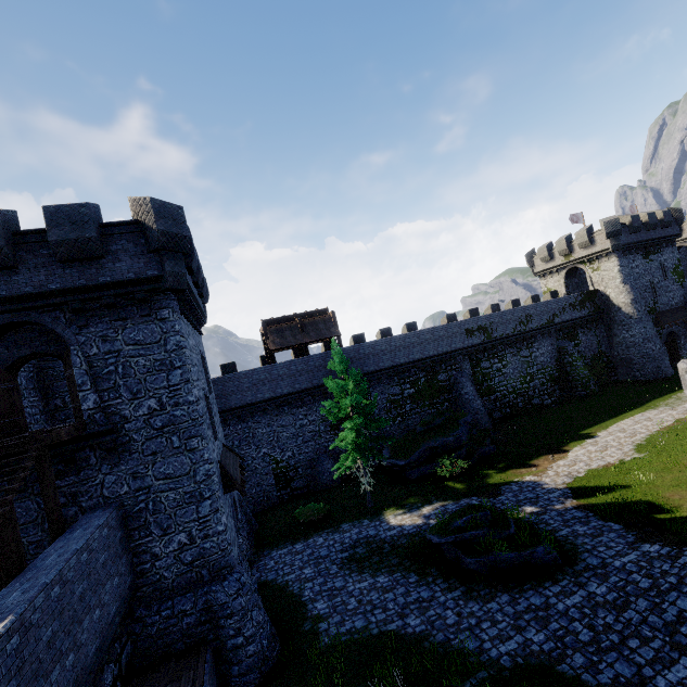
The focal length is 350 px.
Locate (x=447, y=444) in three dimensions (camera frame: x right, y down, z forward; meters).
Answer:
(7.62, 7.41, 25.42)

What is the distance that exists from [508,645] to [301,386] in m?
20.1

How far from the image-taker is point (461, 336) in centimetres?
3277

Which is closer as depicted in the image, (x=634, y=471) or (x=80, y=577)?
(x=80, y=577)

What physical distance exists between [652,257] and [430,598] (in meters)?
43.4

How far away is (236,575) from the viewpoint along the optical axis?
12760 mm

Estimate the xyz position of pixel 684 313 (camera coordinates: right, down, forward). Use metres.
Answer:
(36.82, -3.25, 37.48)

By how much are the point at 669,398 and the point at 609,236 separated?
1740cm

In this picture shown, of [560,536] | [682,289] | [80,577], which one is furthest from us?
[682,289]

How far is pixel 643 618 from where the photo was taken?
1012 cm

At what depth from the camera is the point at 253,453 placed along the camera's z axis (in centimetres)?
2687

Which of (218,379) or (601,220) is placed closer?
(218,379)

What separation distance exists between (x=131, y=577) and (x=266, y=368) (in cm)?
1673

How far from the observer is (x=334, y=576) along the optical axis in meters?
15.9

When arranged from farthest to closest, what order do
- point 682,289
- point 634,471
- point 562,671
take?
point 682,289 → point 634,471 → point 562,671

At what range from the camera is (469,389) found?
105 feet

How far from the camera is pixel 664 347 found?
3686cm

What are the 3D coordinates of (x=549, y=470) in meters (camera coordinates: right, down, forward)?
(12.53, 7.74, 21.10)

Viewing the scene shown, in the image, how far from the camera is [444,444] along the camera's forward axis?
82.5 ft

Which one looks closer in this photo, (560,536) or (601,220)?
(560,536)

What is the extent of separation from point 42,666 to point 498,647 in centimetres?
1157

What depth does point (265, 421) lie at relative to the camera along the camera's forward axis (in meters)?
27.3

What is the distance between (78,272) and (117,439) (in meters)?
5.83
